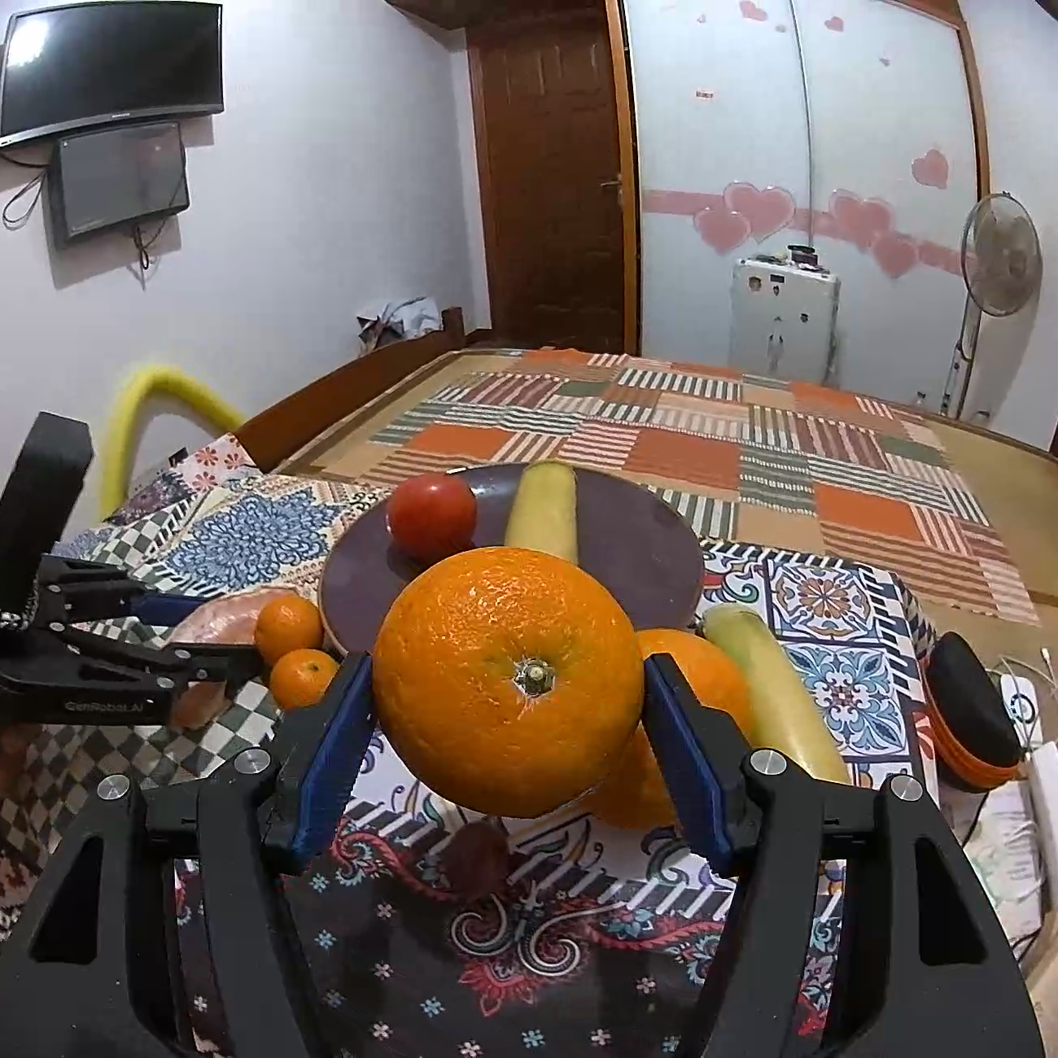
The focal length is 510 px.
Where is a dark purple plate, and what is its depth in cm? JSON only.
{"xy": [635, 541], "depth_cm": 26.8}
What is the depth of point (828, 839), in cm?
5.9
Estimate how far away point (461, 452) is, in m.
0.83
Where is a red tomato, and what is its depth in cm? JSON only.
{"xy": [431, 509], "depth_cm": 25.6}
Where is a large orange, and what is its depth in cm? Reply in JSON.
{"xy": [504, 659], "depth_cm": 9.7}
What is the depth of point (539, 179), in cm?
214.9
